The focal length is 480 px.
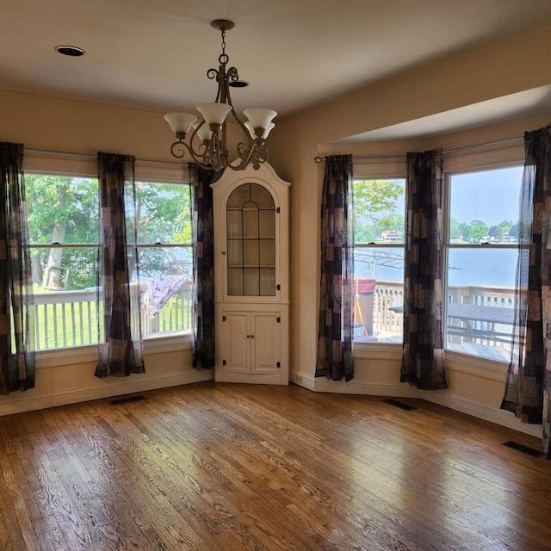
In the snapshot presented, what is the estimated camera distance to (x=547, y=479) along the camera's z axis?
297 cm

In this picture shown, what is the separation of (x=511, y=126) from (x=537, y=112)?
242mm

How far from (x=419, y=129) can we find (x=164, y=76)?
6.83 ft

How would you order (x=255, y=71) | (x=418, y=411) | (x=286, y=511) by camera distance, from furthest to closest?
(x=418, y=411), (x=255, y=71), (x=286, y=511)

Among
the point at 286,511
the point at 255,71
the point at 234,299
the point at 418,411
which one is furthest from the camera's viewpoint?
the point at 234,299

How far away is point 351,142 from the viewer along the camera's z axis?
4488mm

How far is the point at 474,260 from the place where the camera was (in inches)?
161

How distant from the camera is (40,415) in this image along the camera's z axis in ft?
13.6

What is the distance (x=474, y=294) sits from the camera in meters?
4.11

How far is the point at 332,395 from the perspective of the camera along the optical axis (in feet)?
15.2

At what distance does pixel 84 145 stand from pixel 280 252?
2.09 metres

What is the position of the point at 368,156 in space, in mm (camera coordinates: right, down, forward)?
(866, -1115, 4496)

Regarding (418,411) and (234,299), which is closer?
(418,411)

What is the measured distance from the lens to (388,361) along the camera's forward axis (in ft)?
15.1

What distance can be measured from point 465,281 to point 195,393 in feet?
9.00

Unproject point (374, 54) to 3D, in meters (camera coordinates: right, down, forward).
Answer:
(0.66, -1.48, 3.23)

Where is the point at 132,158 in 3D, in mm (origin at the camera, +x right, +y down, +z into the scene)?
(-1346, -1096, 4516)

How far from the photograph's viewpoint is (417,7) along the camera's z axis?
2555 millimetres

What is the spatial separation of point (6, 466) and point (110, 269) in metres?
1.85

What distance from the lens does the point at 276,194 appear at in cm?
487

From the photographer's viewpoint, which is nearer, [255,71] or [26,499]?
[26,499]

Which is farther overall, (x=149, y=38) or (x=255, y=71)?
(x=255, y=71)

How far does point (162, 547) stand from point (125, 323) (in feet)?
8.31
